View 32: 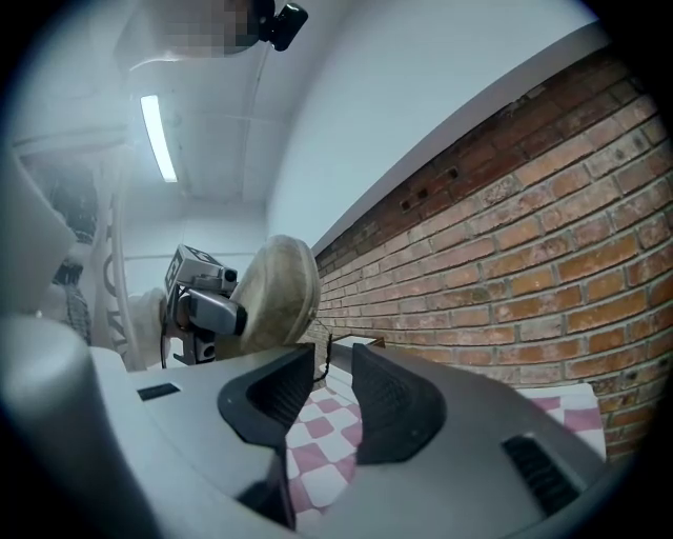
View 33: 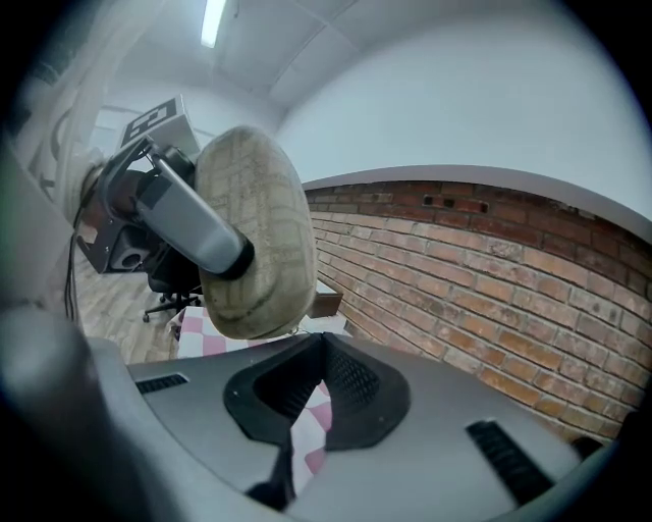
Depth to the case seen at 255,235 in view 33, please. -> 3.8 inches or so.
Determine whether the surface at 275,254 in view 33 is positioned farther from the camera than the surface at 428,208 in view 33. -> no
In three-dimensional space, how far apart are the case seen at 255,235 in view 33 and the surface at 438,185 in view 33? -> Straight line: 25.0 inches.
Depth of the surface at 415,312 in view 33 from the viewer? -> I'd say 18.3 inches.
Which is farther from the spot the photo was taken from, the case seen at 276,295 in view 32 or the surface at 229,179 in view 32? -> The surface at 229,179 in view 32, by depth.
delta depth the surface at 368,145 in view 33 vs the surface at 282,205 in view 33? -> The surface at 368,145 in view 33 is farther by 18.1 inches.
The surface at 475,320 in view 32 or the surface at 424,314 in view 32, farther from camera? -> The surface at 424,314 in view 32 is farther.
